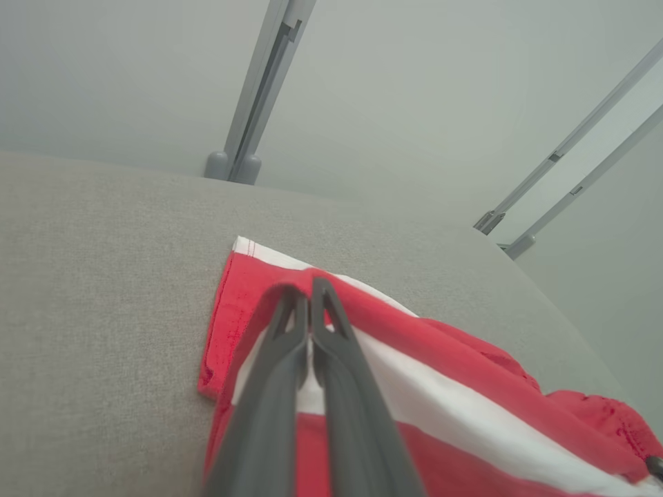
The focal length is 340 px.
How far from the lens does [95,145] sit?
545 mm

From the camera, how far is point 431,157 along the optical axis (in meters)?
0.926

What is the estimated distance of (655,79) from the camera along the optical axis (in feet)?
3.123

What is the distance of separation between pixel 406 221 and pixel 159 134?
450mm

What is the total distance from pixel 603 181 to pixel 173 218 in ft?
4.007

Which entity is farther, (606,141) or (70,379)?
(606,141)

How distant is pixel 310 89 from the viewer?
644mm

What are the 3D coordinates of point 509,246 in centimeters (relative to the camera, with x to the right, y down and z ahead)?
(62.2, -0.7, 123.4)

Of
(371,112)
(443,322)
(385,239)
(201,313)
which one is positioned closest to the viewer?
(201,313)

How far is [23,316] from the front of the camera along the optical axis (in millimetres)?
182

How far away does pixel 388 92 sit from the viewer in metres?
0.716

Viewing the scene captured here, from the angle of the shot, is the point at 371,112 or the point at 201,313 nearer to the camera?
the point at 201,313

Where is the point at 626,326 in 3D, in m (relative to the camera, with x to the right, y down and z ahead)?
(0.764, 0.202, 0.908)

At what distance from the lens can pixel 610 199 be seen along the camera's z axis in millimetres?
1011

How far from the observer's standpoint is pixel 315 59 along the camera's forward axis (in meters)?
0.602

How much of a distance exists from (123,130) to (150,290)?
45.0 cm

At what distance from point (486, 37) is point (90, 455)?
0.881 metres

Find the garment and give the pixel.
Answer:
[425,387]
